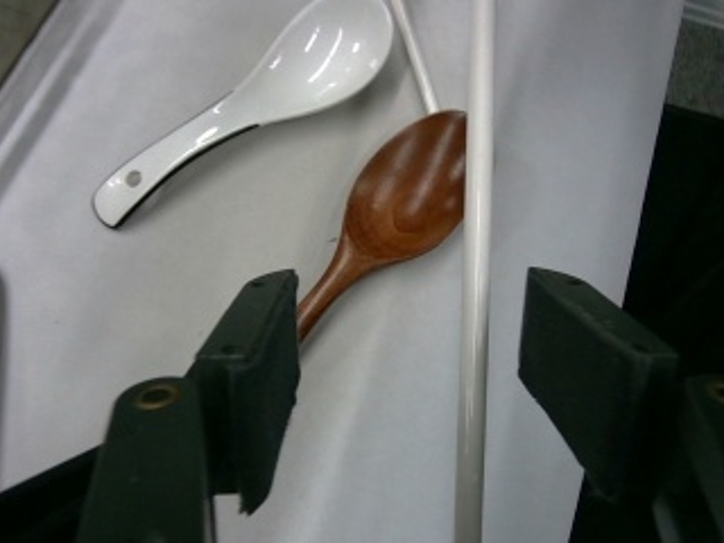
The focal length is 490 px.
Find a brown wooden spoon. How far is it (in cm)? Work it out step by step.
Position in the image: (406, 200)
Opposite edges: (350, 194), (413, 257)
Span in the image = √((413 - 350)² + (257 - 194)²) = 89 px
Real span ≈ 3.2 cm
Distance = focal length × real span / span in the image = 490 × 3.2 / 89 = 17.6 cm
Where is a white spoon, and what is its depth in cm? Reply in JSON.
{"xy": [326, 55], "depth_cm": 19.2}
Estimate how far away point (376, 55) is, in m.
0.188
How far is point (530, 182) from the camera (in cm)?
19.8
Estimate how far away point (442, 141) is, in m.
0.179
